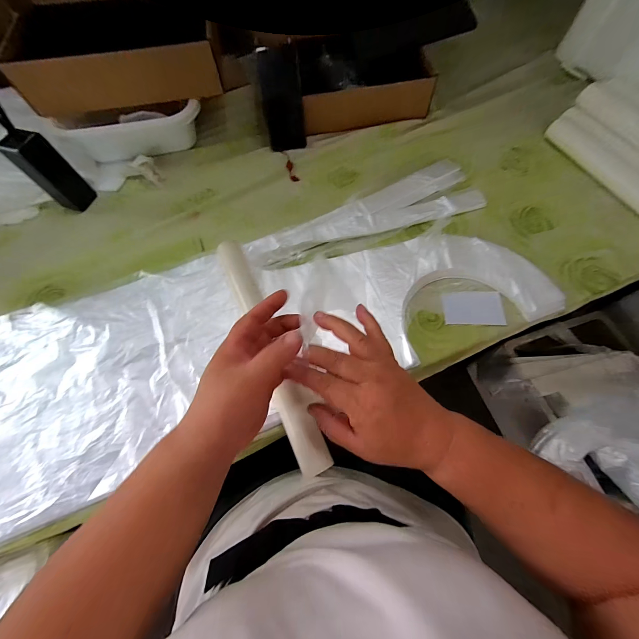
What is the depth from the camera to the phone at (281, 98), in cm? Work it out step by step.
Opposite edges: (273, 47), (287, 151)
Real span parallel to the image plane ≈ 20.6 cm
Apparent span = √((287 - 273)² + (151 - 47)²) = 105 px
Focal length ≈ 270 px
Distance = focal length · real span / apparent span = 270 · 20.6 / 105 = 53.0 cm
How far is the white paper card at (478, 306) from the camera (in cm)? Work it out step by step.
Opposite edges: (442, 308), (504, 308)
Real span parallel to the image plane ≈ 9.7 cm
Apparent span = 504 - 442 = 62 px
Distance = focal length · real span / apparent span = 270 · 9.7 / 62 = 42.2 cm
